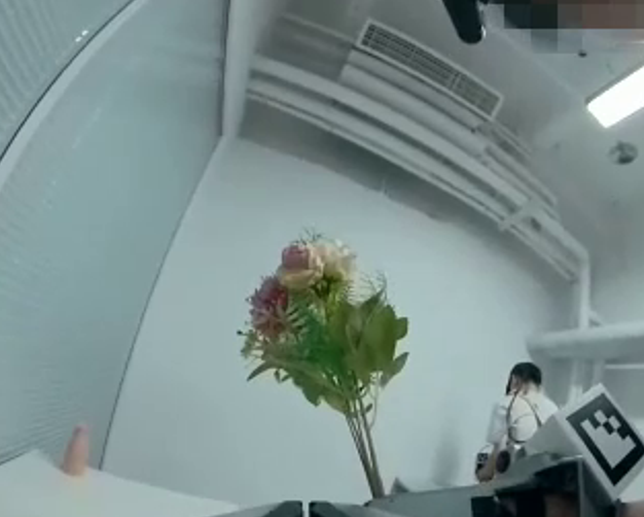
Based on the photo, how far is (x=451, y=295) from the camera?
2267 mm

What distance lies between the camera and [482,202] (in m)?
2.262

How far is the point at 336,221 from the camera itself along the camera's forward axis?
213.8cm

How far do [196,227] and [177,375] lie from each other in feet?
2.788

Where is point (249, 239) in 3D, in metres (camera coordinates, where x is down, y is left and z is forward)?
(-0.119, 0.426, 1.864)

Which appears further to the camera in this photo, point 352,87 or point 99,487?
point 352,87

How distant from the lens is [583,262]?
2291 millimetres

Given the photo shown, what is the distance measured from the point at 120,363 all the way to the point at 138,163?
0.906 metres

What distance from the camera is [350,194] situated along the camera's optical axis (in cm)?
226.9

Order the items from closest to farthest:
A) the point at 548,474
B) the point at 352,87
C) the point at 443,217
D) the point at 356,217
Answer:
the point at 548,474 < the point at 352,87 < the point at 356,217 < the point at 443,217

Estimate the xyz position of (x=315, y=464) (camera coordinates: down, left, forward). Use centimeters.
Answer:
(116.9, 2.5, 151.3)

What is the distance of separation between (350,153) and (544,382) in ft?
8.349

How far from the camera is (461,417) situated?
194.3 centimetres

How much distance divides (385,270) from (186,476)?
1781 mm

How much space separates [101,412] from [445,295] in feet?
7.480

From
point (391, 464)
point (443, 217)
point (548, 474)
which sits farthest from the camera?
point (443, 217)

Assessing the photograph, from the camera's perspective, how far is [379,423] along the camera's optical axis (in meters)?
1.732

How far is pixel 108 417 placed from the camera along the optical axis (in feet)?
3.805

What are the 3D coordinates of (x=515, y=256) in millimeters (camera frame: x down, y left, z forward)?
(-95, -1781, 2706)

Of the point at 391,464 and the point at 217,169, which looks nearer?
the point at 391,464

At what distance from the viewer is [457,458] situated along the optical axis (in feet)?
5.962

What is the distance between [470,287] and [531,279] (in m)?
0.894
